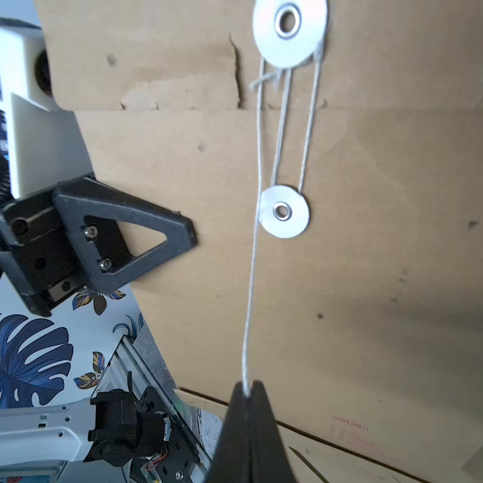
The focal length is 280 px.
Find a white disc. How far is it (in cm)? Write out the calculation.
Pixel: (286, 46)
Endpoints: (253, 34), (324, 34)
Size in the image = 324 − 253 = 71 px
Physical size ≈ 2.3 cm
Depth = focal length × physical size / size in the image = 280 × 2.3 / 71 = 9.1 cm
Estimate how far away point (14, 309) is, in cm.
58.2
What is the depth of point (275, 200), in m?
0.12
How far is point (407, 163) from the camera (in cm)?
9.3
